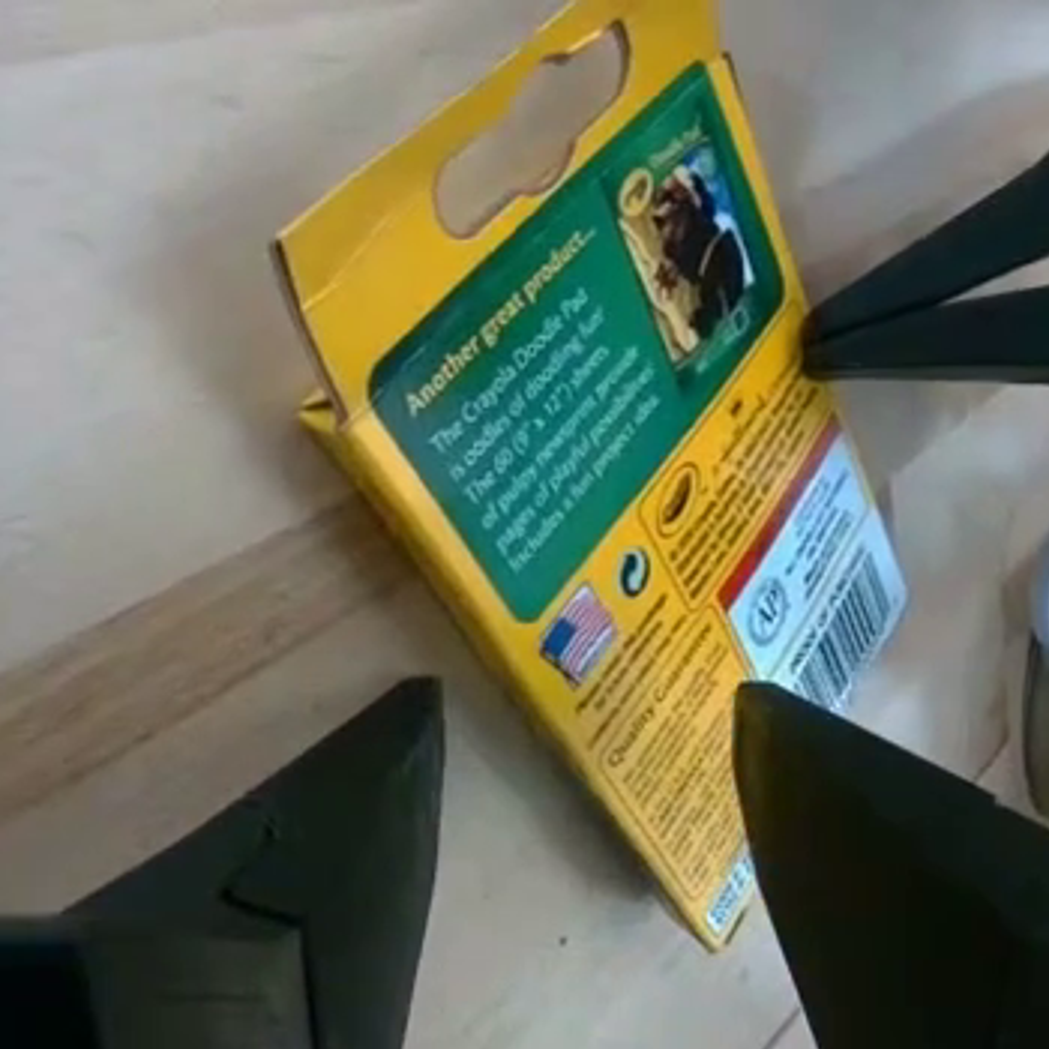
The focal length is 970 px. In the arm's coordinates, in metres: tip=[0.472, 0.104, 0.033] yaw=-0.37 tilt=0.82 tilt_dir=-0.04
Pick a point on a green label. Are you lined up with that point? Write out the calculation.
Green label: at (540, 391)
Where the gripper would land if lowered straight down: (589, 717)
Offset right in the image ≈ -0.009 m
Offset up in the image ≈ 0.036 m
Image right, in the arm's axes = (cos(yaw), sin(yaw)) = (cos(-0.37), sin(-0.37)) = (0.932, -0.362)
Image up, in the arm's axes = (-sin(yaw), cos(yaw)) = (0.362, 0.932)
Move = offset right · image right + offset up · image up = -0.009 · (0.932, -0.362) + 0.036 · (0.362, 0.932) = (0.005, 0.037) m
Target = tip + move = (0.472, 0.104) + (0.005, 0.037) = (0.477, 0.141) m
Length of the move = √(0.005² + 0.037²) = 0.037 m
Lined up (within 0.02 m)? 0.037 ≥ 0.02, so no
